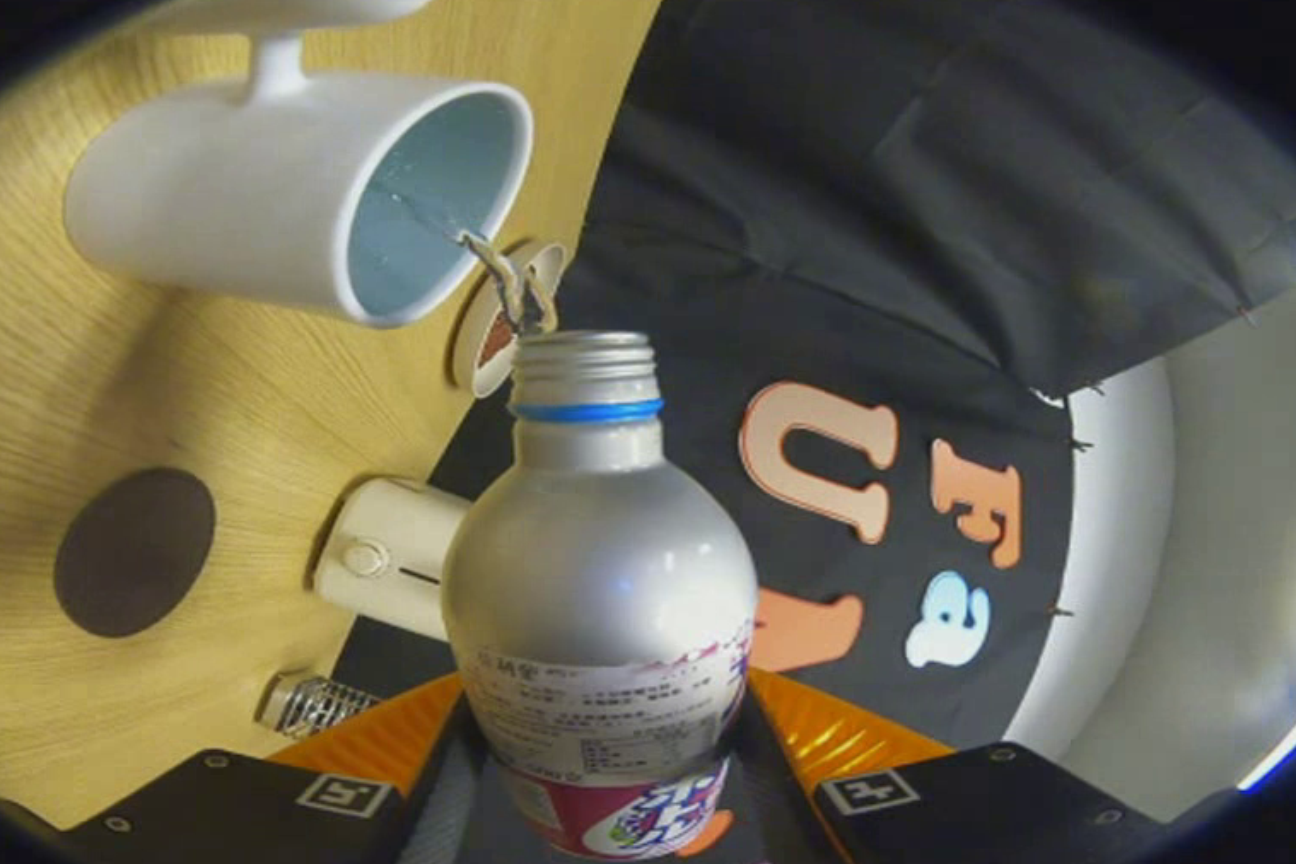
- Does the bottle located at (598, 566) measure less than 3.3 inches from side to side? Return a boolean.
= true
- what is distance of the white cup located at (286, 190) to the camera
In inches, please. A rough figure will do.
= 3
